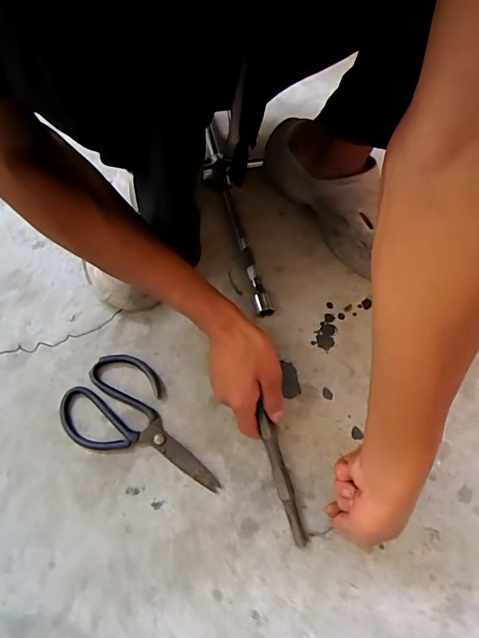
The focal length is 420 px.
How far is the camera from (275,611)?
420 millimetres

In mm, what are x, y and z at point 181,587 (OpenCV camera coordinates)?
(-58, 267, 423)

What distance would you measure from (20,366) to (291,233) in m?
0.401

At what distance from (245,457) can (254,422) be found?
51 mm

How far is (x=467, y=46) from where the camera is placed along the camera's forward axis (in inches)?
7.53

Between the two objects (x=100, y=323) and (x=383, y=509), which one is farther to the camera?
(x=100, y=323)

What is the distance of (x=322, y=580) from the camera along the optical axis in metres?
0.443

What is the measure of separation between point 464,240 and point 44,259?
1.652ft

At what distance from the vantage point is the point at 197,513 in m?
0.452

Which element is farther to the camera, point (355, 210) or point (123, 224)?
point (355, 210)

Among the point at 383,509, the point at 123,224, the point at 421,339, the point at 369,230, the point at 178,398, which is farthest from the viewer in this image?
the point at 369,230

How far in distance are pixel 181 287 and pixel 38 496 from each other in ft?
0.861

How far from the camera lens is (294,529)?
0.443m

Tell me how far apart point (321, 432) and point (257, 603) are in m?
0.187

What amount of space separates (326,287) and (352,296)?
39 millimetres

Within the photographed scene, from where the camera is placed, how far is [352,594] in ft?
1.430

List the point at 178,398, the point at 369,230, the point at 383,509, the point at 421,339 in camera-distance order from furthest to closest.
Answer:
the point at 369,230
the point at 178,398
the point at 383,509
the point at 421,339

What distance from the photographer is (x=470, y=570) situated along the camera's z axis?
1.500 feet

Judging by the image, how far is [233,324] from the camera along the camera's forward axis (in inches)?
16.95

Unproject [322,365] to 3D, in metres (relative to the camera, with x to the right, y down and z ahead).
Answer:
(0.106, 0.060, 0.542)

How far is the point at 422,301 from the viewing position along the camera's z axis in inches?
10.22

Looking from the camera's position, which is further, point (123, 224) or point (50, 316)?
point (50, 316)

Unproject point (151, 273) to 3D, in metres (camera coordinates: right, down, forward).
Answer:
(-0.084, -0.043, 0.401)
